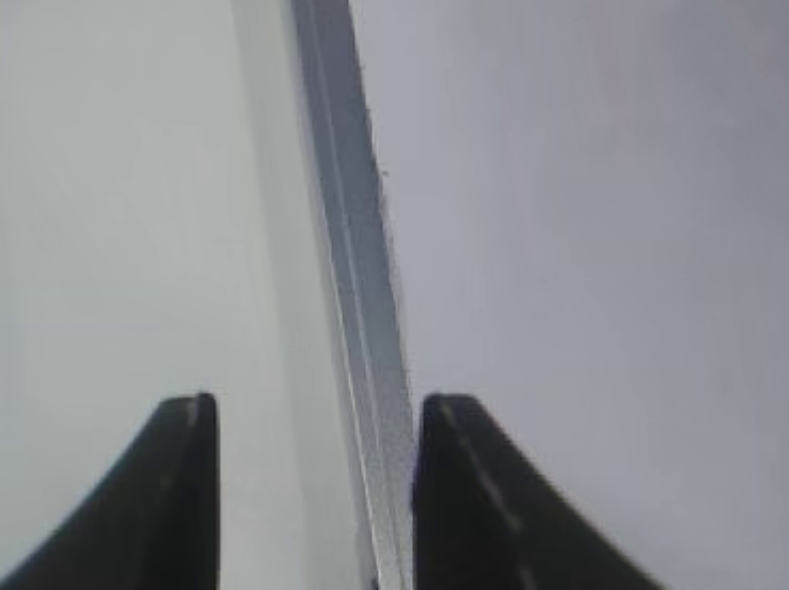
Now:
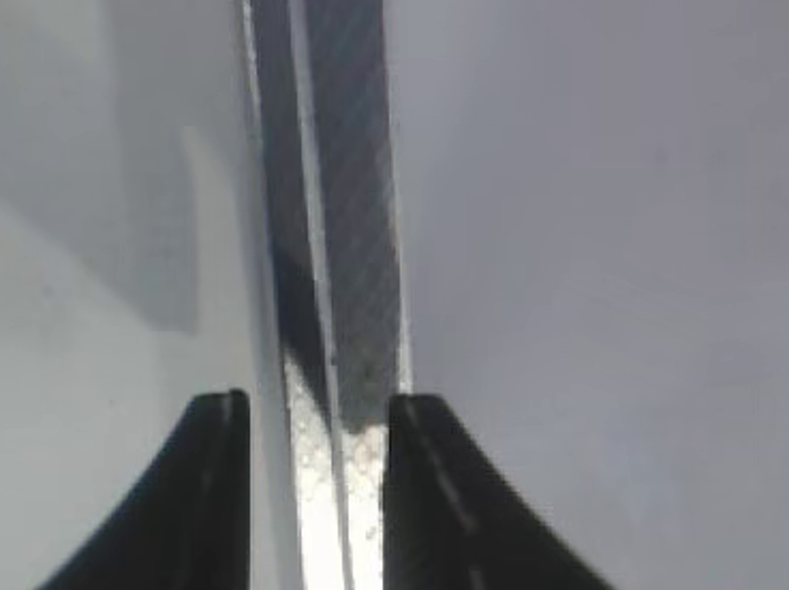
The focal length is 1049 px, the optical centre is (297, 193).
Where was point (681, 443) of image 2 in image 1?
out of view
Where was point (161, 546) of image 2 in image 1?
on the gripper
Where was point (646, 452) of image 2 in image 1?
out of view
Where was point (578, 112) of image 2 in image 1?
out of view
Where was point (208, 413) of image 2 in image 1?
on the gripper
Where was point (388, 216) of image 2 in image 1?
out of view
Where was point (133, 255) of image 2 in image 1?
out of view
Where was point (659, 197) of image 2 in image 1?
out of view
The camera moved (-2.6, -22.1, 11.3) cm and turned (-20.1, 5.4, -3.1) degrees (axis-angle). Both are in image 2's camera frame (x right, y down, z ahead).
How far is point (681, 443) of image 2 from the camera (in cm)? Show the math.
Match in image 1: out of view, so can't triangulate
Estimated depth ~ 17.9 cm
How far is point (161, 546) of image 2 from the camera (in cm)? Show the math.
Match in image 1: it moves with the camera, so can't triangulate
Estimated depth ~ 8.4 cm
